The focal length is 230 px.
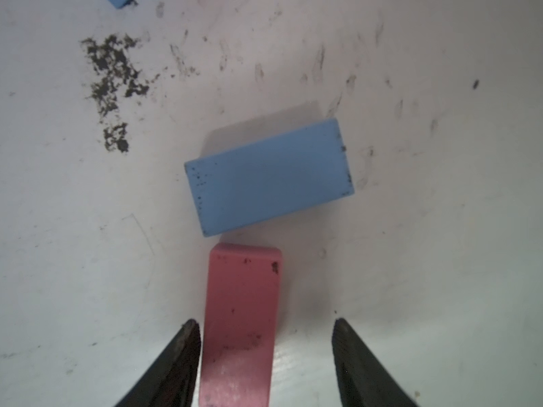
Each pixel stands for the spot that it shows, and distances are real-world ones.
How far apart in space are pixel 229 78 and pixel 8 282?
0.13 meters

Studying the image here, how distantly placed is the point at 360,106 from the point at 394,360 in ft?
0.36

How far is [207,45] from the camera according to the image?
0.317 feet

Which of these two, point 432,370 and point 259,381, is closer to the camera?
point 259,381

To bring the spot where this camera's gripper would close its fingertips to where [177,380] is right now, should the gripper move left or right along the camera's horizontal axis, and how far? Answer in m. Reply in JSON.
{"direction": "left", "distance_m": 0.028}

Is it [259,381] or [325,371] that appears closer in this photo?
[259,381]

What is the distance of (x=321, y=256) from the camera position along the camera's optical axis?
10.4cm

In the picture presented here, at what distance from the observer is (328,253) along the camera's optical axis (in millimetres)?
104

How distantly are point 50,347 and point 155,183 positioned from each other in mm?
87

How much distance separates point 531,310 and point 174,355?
152mm

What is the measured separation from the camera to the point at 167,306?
10.3 centimetres

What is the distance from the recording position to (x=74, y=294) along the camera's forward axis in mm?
102

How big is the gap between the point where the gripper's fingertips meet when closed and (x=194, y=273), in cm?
3.9

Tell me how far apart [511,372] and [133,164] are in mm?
193

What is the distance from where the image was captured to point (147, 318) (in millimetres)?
103

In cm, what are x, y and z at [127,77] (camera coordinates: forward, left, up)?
(9.7, 6.3, 5.1)

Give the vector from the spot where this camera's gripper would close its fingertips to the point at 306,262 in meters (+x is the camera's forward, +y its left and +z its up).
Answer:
(0.008, -0.018, 0.025)

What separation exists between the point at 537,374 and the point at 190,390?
0.15 metres

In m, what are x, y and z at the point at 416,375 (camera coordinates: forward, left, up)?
(0.108, -0.067, -0.074)

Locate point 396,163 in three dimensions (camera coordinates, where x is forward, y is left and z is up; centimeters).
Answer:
(10.1, -5.4, 1.6)

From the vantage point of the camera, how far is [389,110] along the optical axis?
100mm

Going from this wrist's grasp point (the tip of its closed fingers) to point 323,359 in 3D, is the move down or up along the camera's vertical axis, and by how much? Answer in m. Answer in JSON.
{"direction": "down", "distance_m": 0.018}

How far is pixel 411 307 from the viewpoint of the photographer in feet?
0.35

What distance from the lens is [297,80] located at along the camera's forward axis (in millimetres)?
98
